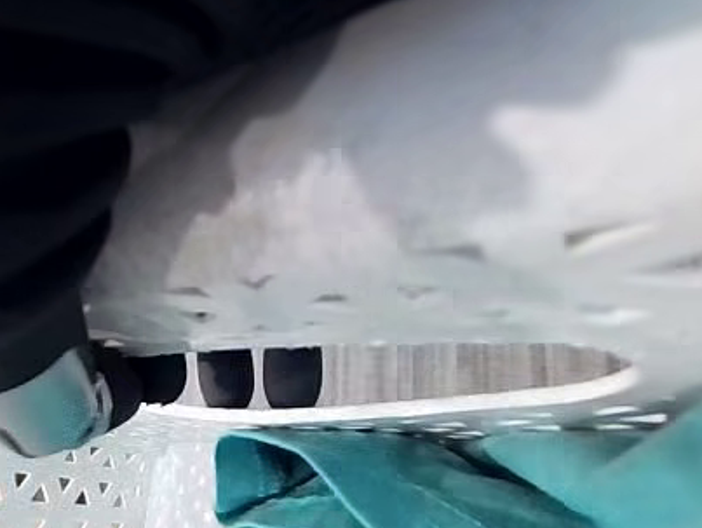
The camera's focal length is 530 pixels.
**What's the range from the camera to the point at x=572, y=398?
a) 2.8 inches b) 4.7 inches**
b)

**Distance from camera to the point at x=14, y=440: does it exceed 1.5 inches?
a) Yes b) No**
a)

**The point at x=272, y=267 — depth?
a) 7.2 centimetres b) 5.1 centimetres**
a)

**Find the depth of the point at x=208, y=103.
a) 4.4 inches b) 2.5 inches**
b)

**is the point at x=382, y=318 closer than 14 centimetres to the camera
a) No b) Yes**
b)

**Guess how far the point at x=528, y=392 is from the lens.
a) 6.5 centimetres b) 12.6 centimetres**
b)

